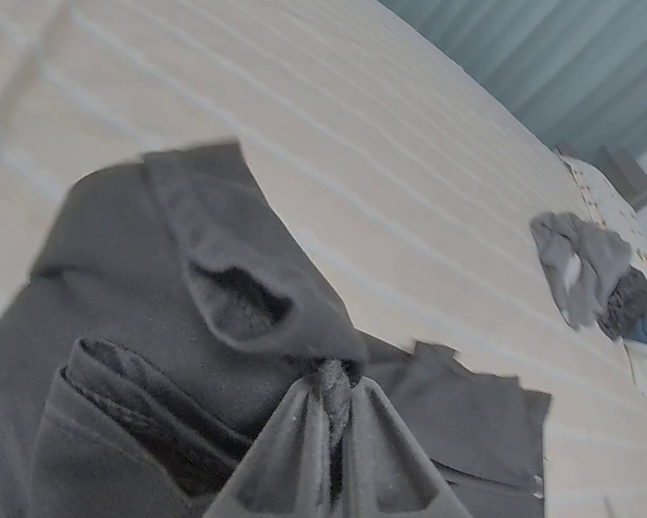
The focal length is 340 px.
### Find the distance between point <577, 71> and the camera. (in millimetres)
1083 millimetres.

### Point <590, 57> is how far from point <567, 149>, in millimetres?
459 millimetres.

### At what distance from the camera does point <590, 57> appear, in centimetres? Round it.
102 centimetres.

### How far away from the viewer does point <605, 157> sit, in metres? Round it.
1.33 metres.

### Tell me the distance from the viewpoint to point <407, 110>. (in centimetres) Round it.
51 centimetres.

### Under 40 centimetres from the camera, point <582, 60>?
No.

